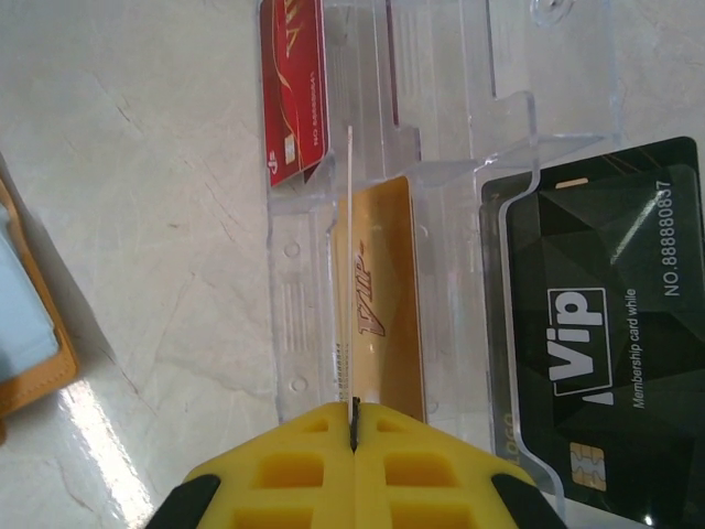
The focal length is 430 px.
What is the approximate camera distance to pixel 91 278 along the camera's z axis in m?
0.193

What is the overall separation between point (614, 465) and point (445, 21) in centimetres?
19.8

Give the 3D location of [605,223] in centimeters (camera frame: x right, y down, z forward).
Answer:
(6.6, -1.1, 10.9)

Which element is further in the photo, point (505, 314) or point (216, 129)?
point (216, 129)

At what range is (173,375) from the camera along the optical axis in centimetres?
19.4

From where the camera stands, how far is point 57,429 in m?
0.190

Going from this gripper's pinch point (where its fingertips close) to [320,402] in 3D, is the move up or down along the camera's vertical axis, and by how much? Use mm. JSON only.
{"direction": "down", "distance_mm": 27}

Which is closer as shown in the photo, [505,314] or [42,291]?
[505,314]

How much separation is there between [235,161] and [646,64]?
0.209m

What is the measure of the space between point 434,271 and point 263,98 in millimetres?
113

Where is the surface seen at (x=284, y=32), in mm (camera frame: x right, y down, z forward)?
(-26, -96, 176)

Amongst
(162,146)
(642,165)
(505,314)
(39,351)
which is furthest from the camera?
(162,146)

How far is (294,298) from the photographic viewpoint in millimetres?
198

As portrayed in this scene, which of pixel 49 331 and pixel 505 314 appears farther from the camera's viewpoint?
pixel 49 331

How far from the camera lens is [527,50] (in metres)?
0.211

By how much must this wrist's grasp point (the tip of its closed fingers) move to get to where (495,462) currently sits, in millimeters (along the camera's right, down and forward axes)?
(21, -5, -27)

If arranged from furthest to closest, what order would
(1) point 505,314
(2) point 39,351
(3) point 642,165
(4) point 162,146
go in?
(4) point 162,146 > (2) point 39,351 > (1) point 505,314 > (3) point 642,165

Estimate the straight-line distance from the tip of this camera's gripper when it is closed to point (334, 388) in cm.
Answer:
10.6

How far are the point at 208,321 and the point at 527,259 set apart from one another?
13.8 cm

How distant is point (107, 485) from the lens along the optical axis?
0.190 metres

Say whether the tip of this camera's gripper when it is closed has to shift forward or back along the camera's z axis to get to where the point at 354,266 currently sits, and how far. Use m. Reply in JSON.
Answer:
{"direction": "forward", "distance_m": 0.062}

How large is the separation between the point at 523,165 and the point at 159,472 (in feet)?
0.726

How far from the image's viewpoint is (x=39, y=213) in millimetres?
193

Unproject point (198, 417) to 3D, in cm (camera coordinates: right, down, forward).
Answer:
(-6.7, 6.8, 19.4)

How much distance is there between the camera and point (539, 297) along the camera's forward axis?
12.2 centimetres

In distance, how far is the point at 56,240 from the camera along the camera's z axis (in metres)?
0.193

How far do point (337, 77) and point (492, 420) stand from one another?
16.2 centimetres
